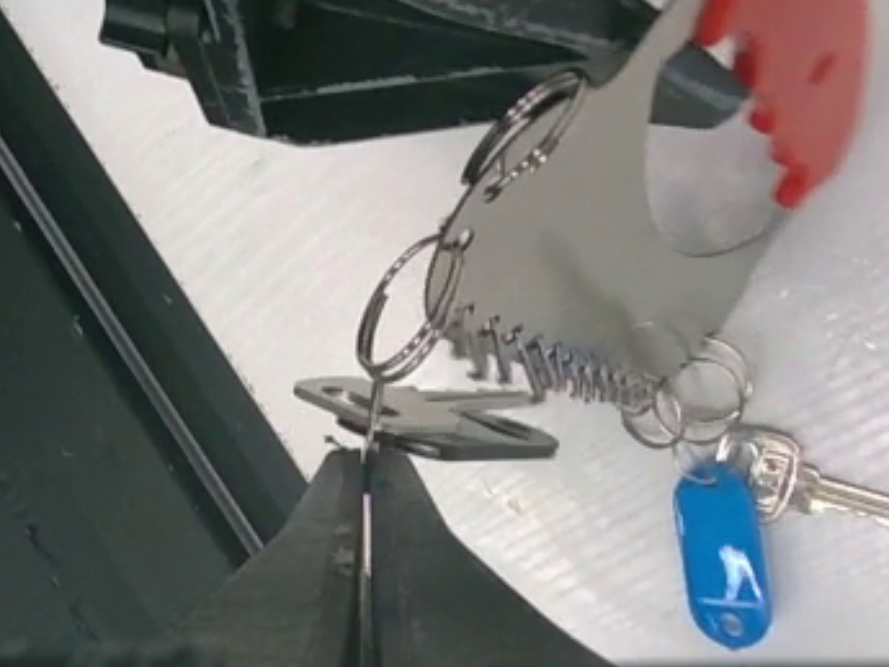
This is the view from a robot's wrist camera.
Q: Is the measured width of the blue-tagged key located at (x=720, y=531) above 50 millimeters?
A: no
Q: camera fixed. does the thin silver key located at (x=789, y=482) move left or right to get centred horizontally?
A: left
